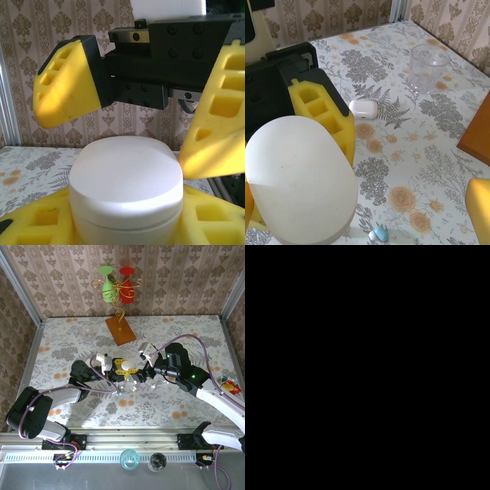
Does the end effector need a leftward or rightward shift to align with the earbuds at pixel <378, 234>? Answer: Pretty sure it's right.
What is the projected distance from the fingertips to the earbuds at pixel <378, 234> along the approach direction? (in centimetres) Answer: The earbuds at pixel <378, 234> is 14.1 cm ahead.
